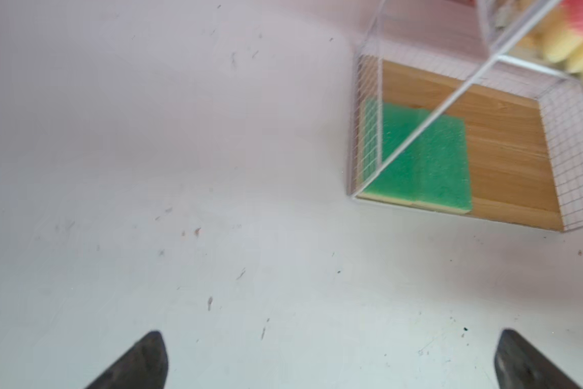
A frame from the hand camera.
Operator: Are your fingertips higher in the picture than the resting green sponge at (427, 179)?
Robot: no
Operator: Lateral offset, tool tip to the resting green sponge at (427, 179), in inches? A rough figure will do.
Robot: right 4 inches
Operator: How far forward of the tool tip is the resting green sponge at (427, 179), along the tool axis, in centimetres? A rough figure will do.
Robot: 28 centimetres
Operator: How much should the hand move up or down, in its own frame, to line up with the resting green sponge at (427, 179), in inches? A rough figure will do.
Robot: down 4 inches
